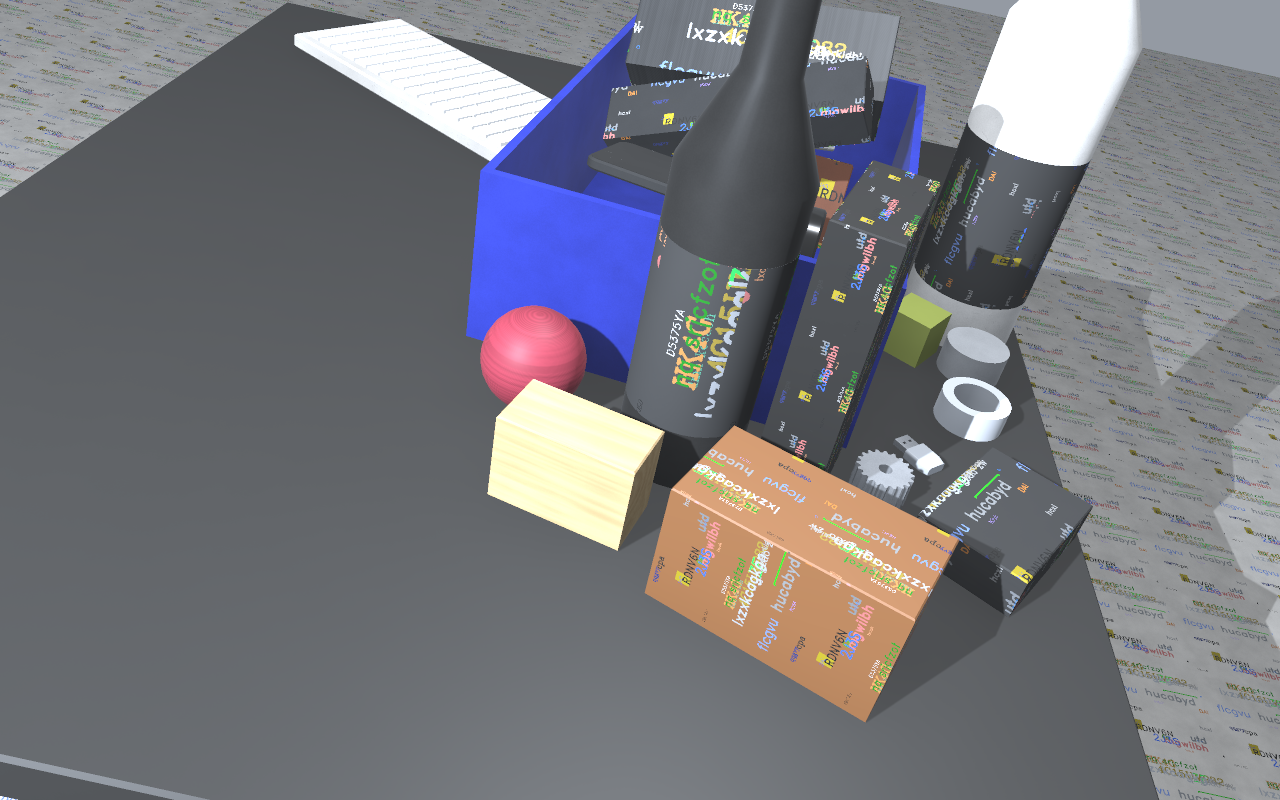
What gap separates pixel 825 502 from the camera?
0.505 metres

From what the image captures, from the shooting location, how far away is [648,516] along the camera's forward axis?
1.920 ft

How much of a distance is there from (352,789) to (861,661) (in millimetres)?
229

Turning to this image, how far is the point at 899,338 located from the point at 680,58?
0.273m

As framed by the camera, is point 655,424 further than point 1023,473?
No

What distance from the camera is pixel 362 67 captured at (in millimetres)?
991

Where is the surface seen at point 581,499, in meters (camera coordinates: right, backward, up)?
(-0.031, -0.549, -0.052)

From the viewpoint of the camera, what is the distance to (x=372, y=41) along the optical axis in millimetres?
1041

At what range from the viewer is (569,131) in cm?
78.0

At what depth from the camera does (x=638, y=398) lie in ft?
1.934

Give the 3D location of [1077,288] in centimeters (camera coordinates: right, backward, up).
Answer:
(113.0, -269.1, 28.8)

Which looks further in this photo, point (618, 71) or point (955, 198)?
point (618, 71)

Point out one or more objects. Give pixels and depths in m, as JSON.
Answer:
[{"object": "gear", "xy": [883, 477], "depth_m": 0.619}]

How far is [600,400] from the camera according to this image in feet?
2.175

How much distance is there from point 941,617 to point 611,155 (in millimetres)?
379

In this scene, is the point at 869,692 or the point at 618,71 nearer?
the point at 869,692

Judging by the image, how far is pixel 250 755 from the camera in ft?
1.410

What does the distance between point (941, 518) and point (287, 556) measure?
35.0 cm
